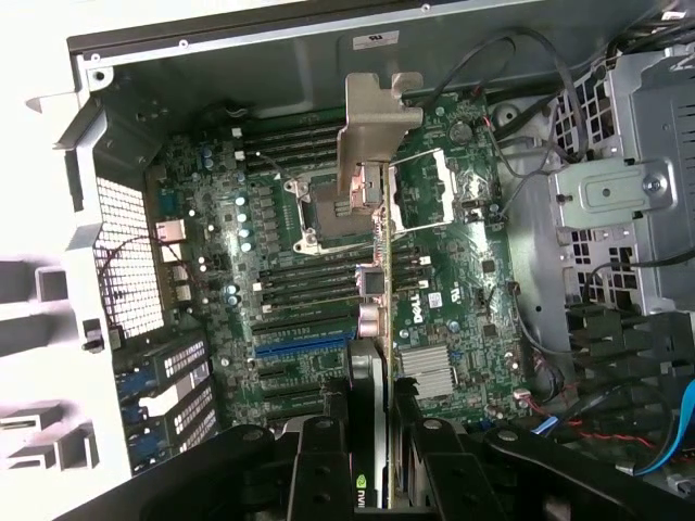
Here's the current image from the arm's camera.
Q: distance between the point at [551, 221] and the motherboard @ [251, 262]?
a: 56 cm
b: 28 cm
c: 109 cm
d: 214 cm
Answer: b
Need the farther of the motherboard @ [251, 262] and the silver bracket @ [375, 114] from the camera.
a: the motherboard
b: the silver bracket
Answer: a
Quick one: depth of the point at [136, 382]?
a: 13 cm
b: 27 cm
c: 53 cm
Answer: b
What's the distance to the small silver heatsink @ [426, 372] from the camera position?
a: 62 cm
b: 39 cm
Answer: b
